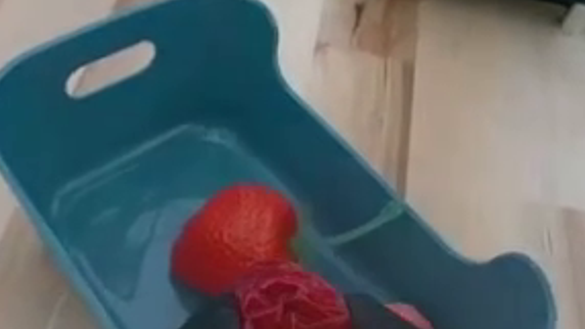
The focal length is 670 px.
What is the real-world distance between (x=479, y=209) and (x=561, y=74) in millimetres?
99

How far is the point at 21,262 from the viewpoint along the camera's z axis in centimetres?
21.4

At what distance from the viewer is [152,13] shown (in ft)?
0.70

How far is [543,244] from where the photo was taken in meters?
0.26

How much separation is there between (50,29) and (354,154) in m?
0.15

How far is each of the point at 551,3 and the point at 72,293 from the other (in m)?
0.28

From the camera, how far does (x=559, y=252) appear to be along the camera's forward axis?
261mm

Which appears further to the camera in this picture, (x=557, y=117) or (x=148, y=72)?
(x=557, y=117)

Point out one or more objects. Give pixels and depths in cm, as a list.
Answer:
- tupperware [119, 119]: 23.1 cm

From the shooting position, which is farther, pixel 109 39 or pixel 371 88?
pixel 371 88

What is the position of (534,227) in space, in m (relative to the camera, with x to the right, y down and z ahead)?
(0.094, 0.025, 0.267)

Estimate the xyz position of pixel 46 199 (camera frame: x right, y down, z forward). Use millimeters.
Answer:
(-84, 12, 219)

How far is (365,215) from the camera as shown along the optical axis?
0.733 feet

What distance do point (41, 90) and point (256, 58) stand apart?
7.4 centimetres

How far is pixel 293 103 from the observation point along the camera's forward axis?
232 millimetres

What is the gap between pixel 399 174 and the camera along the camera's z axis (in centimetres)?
27.0

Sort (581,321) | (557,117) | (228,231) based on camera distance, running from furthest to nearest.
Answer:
(557,117), (581,321), (228,231)

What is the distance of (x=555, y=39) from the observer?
0.34 meters
